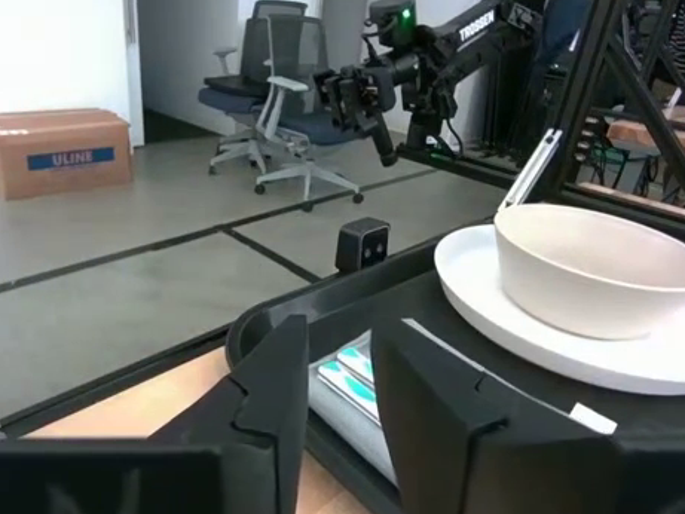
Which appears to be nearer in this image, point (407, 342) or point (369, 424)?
point (407, 342)

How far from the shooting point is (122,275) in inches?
70.61

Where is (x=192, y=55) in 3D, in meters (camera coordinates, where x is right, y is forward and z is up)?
(-1.090, 3.438, 1.458)

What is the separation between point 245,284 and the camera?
183.9cm

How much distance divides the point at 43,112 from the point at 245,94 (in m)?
1.222

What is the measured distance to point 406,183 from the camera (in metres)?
3.098

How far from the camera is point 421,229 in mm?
2440

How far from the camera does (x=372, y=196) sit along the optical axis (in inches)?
110.15

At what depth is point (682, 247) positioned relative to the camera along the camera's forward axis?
1.431ft

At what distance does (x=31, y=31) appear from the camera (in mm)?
2605

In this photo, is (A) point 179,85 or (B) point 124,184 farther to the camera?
(A) point 179,85

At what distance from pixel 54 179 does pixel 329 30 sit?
1.932m

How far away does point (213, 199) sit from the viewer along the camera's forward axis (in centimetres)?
257.2

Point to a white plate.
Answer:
(633, 364)

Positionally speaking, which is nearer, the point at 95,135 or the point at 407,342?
the point at 407,342

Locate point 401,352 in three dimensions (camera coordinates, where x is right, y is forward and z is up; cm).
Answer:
(1.0, 8.7, -1.7)

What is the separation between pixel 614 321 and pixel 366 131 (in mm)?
465

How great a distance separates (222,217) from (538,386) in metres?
2.159
